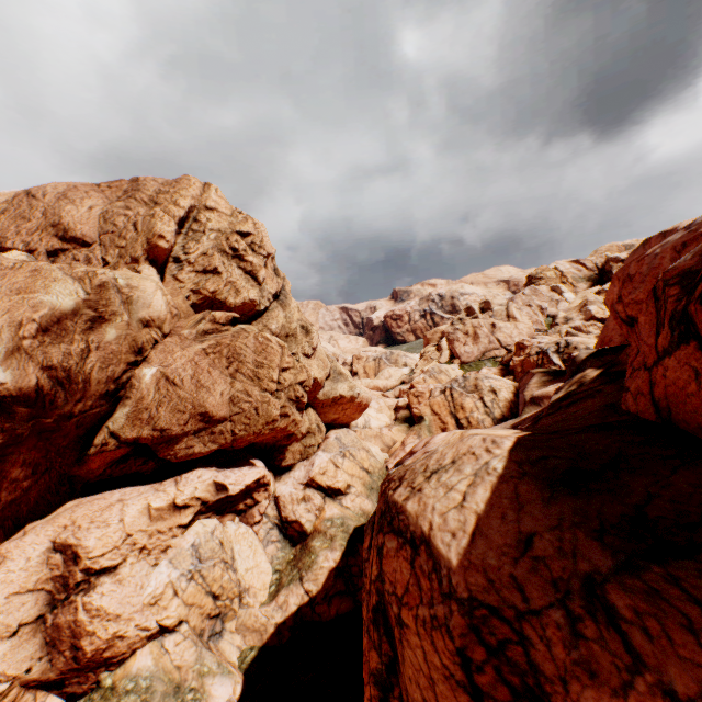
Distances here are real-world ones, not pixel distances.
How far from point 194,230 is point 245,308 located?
7.35 metres

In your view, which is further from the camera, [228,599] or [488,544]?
[228,599]

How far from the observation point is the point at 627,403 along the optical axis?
13.1 metres

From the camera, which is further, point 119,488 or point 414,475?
point 119,488

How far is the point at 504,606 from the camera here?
7652 mm

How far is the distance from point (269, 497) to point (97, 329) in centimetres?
1771

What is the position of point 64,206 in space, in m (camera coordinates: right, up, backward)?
(-20.58, 10.35, -25.19)

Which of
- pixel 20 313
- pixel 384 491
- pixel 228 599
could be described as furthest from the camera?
pixel 228 599

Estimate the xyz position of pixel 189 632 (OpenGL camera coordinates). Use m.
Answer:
(-9.03, -15.71, -19.59)

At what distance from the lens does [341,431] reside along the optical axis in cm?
3422

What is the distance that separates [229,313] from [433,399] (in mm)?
24609

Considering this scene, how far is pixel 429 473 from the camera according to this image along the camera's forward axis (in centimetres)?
1189

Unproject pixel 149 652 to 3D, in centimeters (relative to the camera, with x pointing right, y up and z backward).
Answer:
(-1058, -1583, -1845)

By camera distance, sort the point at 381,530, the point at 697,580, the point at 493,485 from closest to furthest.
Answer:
the point at 697,580, the point at 493,485, the point at 381,530

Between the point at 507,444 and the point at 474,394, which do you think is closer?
the point at 507,444

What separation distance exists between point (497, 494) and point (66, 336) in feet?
65.0

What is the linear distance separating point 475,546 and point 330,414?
88.6 ft

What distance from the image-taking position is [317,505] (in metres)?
28.6

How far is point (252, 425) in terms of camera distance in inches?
976

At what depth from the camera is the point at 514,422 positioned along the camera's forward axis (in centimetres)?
2600

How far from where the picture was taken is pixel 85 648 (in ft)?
54.0

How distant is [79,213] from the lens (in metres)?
25.3

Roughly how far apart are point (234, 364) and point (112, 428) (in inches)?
315
